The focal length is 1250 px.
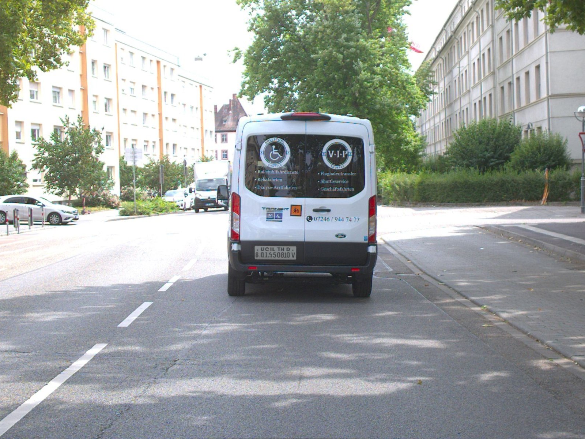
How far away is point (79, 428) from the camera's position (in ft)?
26.8

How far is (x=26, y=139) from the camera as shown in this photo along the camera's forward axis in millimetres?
79171

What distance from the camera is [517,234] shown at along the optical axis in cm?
3032

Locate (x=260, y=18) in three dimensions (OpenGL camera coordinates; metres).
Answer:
(-1.84, 11.55, -72.56)

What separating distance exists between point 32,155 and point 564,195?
34.7m

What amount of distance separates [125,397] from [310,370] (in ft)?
6.24

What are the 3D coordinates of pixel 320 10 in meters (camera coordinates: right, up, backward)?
(1.68, 12.41, -74.96)

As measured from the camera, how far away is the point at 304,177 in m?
15.9

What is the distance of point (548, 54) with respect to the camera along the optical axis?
61.7 metres

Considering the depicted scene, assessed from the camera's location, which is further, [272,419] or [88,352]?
[88,352]

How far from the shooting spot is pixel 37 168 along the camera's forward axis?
72.1 m

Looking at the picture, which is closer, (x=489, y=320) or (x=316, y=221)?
(x=489, y=320)

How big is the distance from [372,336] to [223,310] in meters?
2.86

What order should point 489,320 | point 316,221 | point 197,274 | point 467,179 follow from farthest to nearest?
point 467,179 → point 197,274 → point 316,221 → point 489,320

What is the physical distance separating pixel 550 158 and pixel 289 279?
36.7 m

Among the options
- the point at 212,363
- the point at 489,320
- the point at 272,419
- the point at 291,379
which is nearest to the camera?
the point at 272,419

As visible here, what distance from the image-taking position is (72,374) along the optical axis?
34.0 feet

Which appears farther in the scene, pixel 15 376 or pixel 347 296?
pixel 347 296

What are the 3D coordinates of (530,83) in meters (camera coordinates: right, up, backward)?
(13.23, 7.49, -69.75)

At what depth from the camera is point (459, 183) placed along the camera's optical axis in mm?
54723

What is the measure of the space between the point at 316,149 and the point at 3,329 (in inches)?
185

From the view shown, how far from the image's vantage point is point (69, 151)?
262ft

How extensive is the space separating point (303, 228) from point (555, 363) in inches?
213
